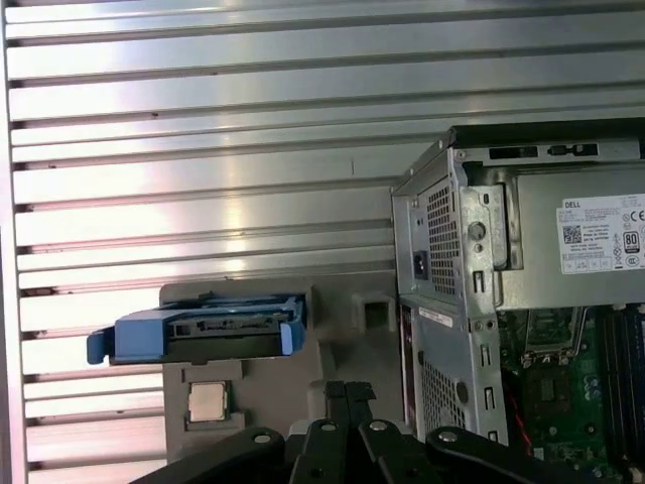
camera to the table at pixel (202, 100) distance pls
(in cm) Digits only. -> 38.5
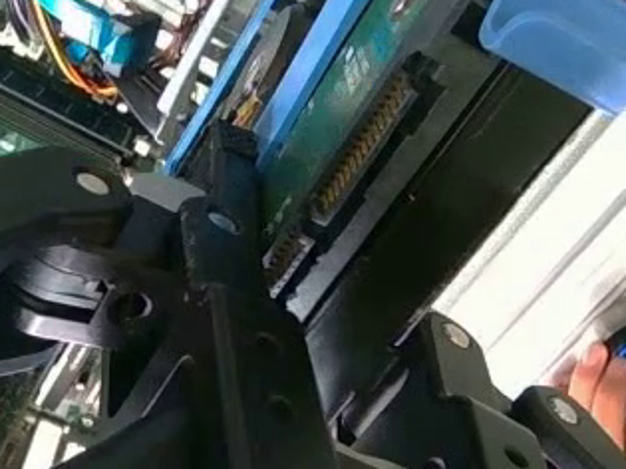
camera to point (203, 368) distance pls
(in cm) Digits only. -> 8.6
